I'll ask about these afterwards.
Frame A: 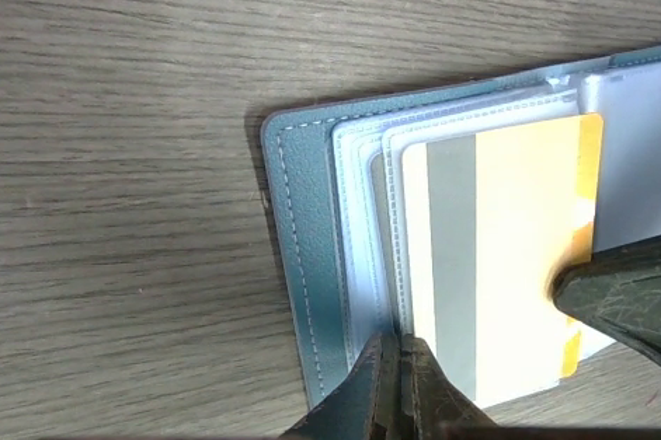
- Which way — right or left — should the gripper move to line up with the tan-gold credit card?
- right
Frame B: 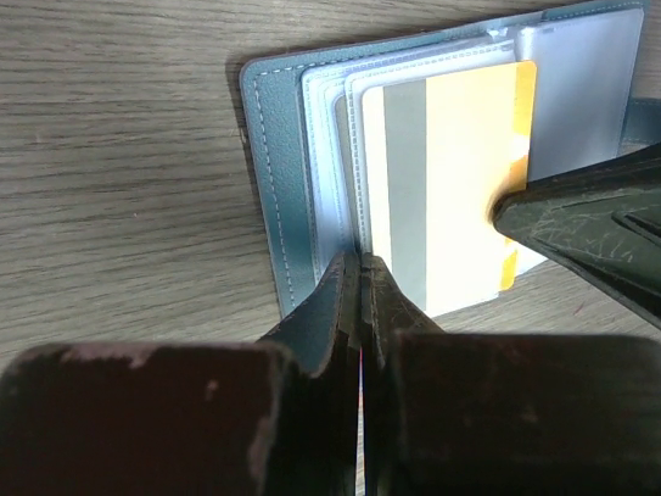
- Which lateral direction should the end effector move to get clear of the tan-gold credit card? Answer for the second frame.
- left
